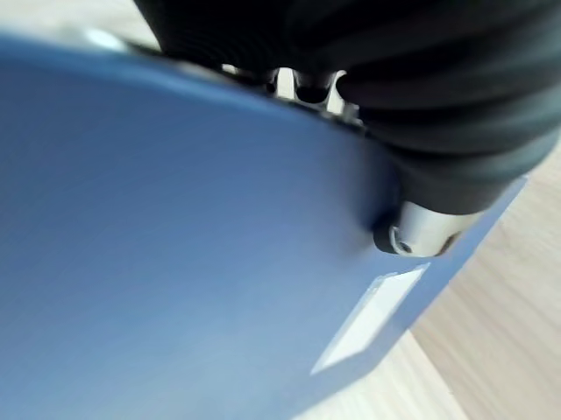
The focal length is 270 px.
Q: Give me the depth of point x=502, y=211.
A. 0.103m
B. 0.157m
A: B.
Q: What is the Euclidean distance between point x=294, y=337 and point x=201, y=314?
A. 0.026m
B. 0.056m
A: B.
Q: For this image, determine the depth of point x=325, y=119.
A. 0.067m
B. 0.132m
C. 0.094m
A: A.
